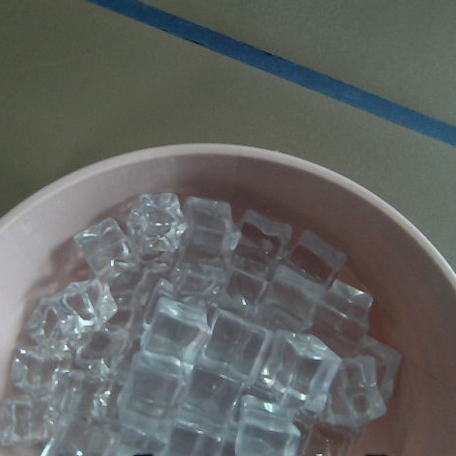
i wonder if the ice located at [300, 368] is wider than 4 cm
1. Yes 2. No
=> 2
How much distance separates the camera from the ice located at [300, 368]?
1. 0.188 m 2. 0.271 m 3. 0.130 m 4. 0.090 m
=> 1
